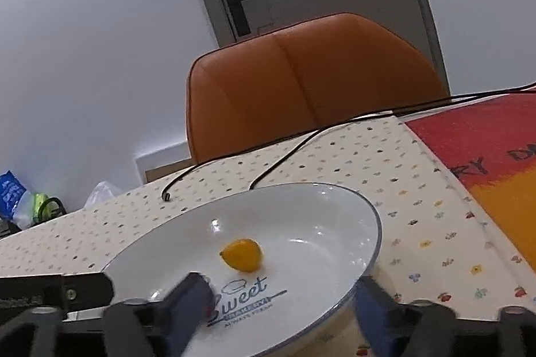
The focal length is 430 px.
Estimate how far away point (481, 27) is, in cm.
125.4
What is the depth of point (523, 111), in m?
0.448
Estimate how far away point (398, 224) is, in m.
0.316
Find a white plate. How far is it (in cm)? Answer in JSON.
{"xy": [318, 235], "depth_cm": 31.2}
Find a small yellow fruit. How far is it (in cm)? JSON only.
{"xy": [245, 256], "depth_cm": 30.8}
